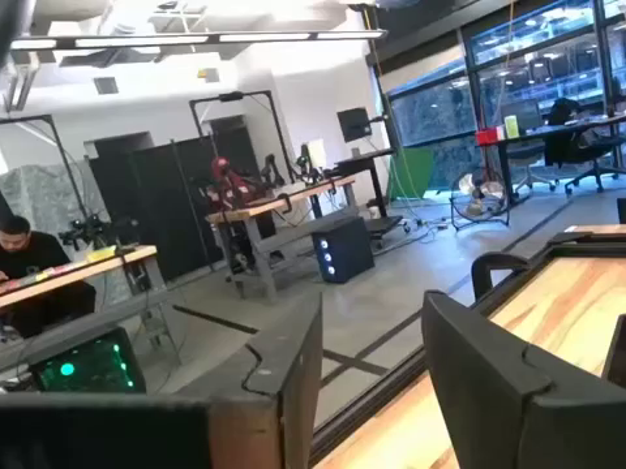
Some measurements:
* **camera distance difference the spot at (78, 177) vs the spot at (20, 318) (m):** 1.50
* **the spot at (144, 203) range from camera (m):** 4.48
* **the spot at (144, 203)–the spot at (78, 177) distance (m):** 0.68
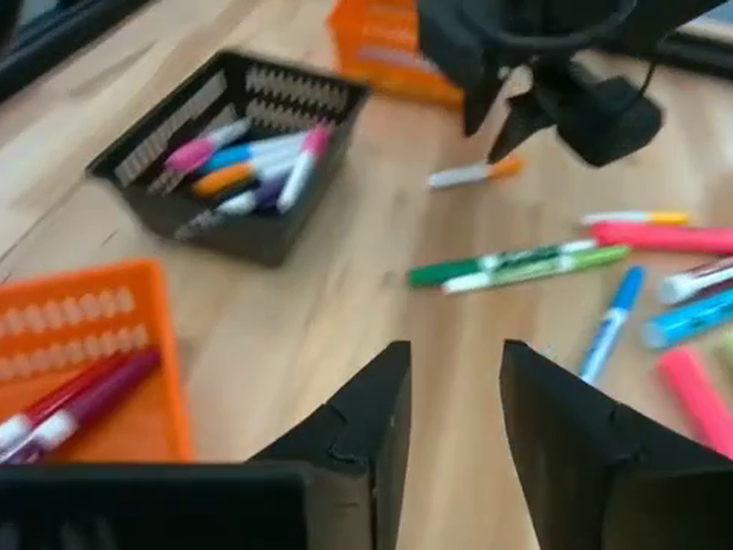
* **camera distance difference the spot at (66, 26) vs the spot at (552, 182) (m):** 0.07
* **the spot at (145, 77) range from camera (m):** 0.43
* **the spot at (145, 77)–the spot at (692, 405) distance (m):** 0.46
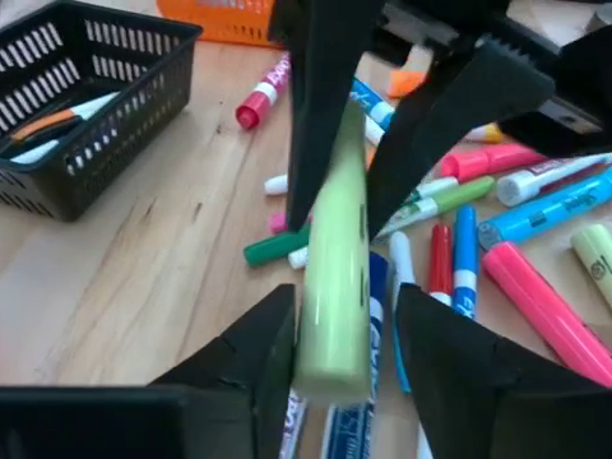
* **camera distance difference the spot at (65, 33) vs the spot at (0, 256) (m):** 0.08
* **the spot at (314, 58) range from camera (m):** 0.12
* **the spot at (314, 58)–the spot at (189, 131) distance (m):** 0.18
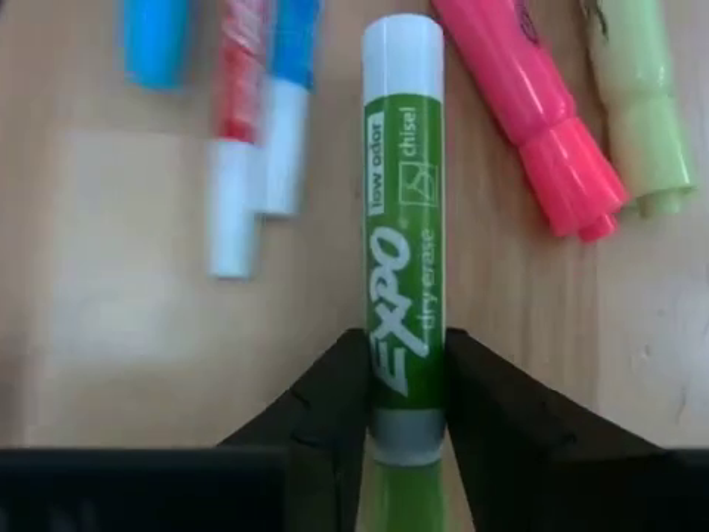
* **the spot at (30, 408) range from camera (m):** 0.10
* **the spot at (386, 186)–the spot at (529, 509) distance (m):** 0.06
